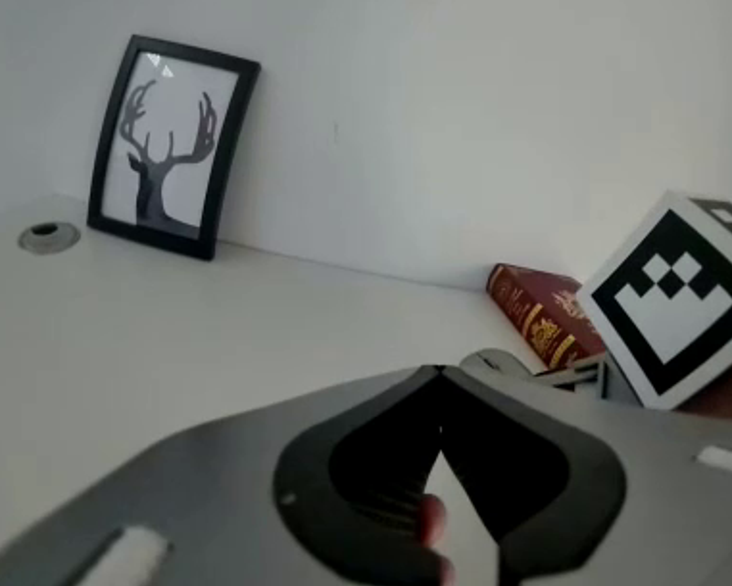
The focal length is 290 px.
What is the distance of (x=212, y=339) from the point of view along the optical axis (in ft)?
0.763

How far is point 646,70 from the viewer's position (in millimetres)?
228

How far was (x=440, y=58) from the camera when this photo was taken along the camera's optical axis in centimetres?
24.4

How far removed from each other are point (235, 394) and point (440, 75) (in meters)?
0.354

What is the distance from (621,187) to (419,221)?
36.2cm

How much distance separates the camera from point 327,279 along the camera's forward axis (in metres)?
0.344

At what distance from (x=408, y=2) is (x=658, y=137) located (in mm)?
483

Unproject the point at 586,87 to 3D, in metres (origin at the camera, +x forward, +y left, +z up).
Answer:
(0.254, -0.296, 0.275)

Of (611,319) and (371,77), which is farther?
(371,77)

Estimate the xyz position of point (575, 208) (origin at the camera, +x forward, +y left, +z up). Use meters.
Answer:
(0.355, -0.318, 0.119)

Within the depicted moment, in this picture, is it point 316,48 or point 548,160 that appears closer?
point 316,48

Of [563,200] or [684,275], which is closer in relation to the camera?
[684,275]

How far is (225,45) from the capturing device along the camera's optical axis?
9.05 inches

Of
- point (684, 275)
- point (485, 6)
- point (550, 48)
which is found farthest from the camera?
point (550, 48)

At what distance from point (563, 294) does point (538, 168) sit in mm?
182

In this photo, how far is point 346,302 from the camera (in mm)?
319

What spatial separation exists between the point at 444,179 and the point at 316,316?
0.702 feet

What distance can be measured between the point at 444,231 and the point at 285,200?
0.655 ft

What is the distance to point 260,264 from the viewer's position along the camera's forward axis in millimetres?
333

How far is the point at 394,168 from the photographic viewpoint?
31.1 centimetres

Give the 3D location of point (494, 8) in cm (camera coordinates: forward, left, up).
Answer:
(20.7, -13.2, 32.2)

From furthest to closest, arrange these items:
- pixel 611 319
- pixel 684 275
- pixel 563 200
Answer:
pixel 563 200, pixel 611 319, pixel 684 275

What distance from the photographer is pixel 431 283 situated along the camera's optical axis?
0.398 meters
